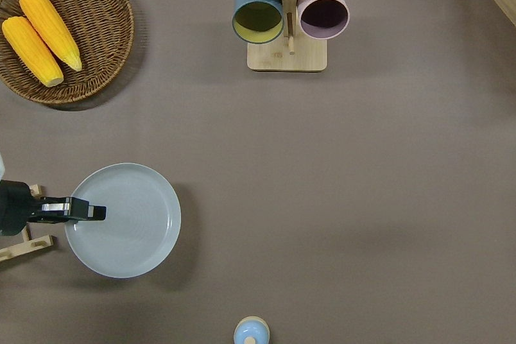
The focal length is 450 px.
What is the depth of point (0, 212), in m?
0.586
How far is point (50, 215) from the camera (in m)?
0.640
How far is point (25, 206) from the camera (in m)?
0.611
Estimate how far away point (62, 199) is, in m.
0.673
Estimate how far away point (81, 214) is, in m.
0.667
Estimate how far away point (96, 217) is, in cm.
72.0
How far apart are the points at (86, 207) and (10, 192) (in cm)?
11.0
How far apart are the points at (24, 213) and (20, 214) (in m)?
0.004
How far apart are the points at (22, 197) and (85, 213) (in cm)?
9.4
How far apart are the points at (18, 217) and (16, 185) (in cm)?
4.7
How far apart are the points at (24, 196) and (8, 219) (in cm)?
3.5
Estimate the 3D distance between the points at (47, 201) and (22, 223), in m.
0.040
